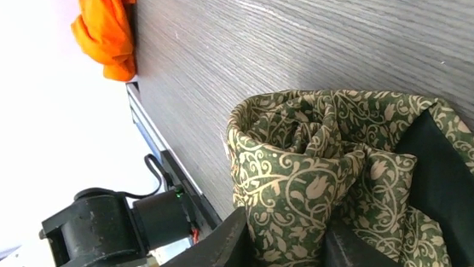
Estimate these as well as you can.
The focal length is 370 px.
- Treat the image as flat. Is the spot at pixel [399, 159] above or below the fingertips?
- above
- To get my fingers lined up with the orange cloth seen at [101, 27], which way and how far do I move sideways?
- left 220 mm
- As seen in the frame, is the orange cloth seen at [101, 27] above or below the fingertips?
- above
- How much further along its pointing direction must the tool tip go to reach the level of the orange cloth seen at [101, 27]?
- 324 mm
